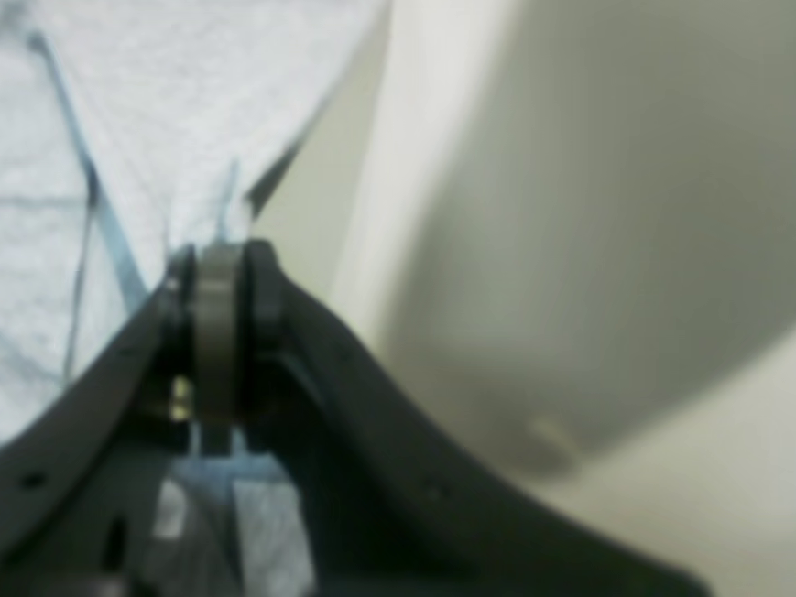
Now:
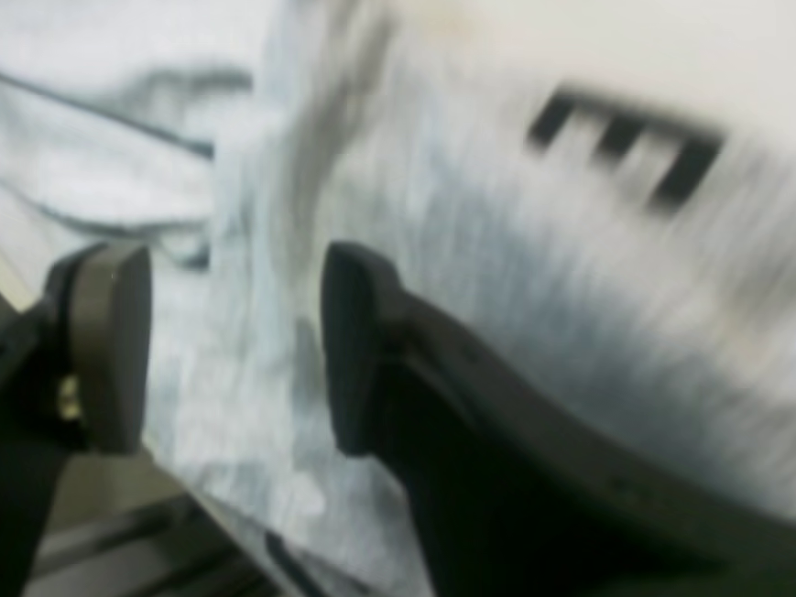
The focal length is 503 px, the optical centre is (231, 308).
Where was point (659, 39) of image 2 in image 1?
[24, 205]
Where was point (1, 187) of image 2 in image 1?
out of view
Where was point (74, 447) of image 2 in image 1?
on the gripper
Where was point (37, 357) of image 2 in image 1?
on the gripper
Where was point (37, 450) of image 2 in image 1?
on the gripper
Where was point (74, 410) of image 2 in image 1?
on the gripper
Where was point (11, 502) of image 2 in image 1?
on the gripper
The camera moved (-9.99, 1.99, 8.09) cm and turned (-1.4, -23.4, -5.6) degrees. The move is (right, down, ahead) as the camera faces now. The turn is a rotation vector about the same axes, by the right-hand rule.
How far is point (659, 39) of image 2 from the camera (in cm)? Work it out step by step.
Same point in image 1: (24, 205)
Lens distortion: small
Without the rotation = (24, 205) rotated by (1.4, 23.4, 5.6) degrees = (250, 191)
Shift in x = 250 - 659 = -409 px
Pixels from centre = 250 - 231 = 19 px
Depth = (focal length · move right - pixels from centre · move ahead) / shift = (503 · (-9.99) - 19 · 8.09) / (-409) = (-5024.97 - 153.71) / (-409) = -5178.68 / (-409) = 12.7 cm
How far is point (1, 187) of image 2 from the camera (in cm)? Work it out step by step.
Same point in image 1: out of view, so can't triangulate
Depth by eye ≈ 29.8 cm
